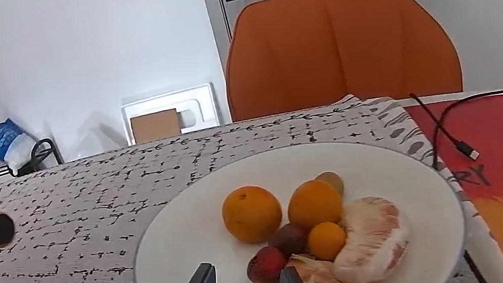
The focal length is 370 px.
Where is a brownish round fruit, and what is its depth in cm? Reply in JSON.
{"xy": [251, 211], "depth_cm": 25.3}
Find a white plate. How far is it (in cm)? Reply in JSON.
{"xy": [188, 234], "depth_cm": 26.4}
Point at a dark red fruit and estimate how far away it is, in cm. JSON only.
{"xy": [265, 265], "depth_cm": 21.4}
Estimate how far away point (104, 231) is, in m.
0.330
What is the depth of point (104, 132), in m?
1.818
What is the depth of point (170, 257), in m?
0.239
